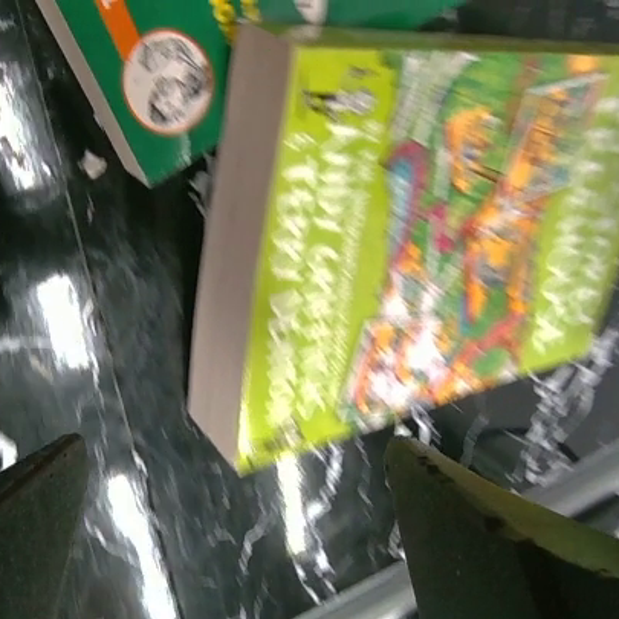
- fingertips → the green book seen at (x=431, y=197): 0.099 m
